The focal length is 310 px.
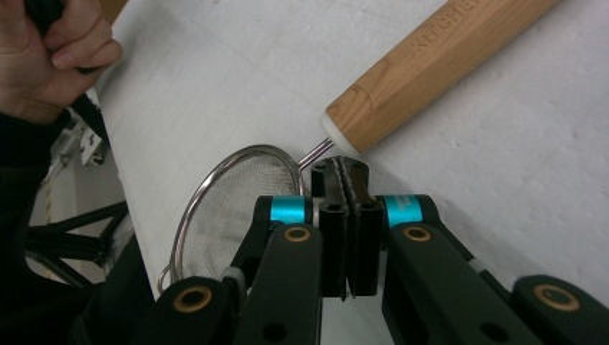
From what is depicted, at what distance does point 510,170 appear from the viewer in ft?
0.278

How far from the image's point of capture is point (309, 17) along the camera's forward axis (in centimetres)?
16.0

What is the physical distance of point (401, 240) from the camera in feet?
0.210

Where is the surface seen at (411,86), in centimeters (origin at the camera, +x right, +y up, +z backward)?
(3.3, 2.6, -9.7)

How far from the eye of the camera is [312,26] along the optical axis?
156 mm

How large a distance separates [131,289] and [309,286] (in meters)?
0.361

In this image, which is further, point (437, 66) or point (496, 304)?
point (437, 66)

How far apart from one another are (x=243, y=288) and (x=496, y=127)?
82 millimetres

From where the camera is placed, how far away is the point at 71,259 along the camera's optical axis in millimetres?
1439

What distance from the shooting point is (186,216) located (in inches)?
5.91

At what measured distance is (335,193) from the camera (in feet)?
0.262

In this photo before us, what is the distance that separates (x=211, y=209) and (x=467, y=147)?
4.40 inches

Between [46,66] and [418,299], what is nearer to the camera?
[418,299]

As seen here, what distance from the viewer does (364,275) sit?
73mm

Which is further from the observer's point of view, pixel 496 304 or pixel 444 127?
pixel 444 127

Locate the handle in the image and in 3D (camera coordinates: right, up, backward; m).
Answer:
(437, 68), at (0.040, 0.031, -0.094)

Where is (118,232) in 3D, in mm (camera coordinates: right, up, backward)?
(-862, -279, -1442)

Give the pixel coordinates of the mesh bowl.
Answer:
(229, 209)

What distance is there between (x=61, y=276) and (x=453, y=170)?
1590 millimetres
